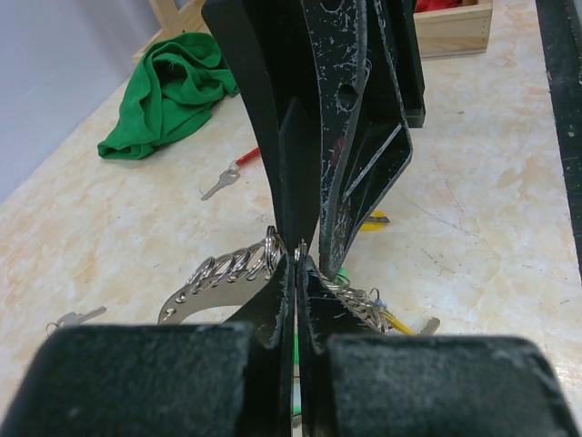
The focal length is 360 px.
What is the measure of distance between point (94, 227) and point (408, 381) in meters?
0.473

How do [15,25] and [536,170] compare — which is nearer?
[536,170]

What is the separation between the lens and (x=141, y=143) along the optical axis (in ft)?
1.516

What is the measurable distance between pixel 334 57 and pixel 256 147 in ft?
1.077

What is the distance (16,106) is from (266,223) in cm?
47.2

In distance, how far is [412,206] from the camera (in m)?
0.326

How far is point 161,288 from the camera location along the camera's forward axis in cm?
34.2

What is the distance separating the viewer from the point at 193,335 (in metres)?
0.035

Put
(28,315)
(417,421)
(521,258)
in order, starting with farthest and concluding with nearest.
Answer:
(28,315), (521,258), (417,421)

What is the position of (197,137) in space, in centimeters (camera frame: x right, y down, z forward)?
(-13.7, -11.3, 49.5)

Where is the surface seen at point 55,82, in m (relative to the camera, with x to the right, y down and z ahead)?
(-0.401, -0.228, 0.587)

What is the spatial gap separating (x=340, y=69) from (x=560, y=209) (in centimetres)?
25.9

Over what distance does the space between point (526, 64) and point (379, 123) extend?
0.360m

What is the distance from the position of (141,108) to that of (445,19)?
15.53 inches

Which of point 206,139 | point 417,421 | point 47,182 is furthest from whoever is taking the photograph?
point 47,182

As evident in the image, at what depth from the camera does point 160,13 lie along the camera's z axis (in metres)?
0.642

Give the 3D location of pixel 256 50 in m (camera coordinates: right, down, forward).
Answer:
(-0.015, -0.065, 0.136)

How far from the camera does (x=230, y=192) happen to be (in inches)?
15.86

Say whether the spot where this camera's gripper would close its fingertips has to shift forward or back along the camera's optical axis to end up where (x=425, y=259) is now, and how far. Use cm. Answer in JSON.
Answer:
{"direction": "forward", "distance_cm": 13.9}

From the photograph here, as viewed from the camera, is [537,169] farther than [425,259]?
Yes

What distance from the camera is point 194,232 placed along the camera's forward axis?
0.378 m

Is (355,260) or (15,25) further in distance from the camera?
(15,25)

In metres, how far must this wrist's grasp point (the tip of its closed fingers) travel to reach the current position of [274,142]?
0.054

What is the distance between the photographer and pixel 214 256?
0.350m

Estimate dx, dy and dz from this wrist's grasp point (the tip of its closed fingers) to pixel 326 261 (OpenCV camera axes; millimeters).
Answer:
(13, -1, 6)

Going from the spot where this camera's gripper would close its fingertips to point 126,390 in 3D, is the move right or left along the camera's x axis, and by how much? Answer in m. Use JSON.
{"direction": "left", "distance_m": 0.016}

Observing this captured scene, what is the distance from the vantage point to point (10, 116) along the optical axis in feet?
1.745
